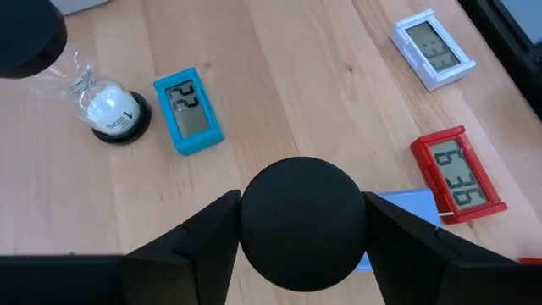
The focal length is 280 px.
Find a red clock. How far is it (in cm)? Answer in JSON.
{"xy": [457, 173], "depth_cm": 18.7}
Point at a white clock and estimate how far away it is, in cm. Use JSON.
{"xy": [432, 49], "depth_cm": 21.9}
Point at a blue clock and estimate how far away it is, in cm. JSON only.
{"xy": [188, 107], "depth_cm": 20.9}
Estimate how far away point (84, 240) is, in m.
0.192
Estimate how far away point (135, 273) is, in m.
0.040
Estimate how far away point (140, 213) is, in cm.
19.7
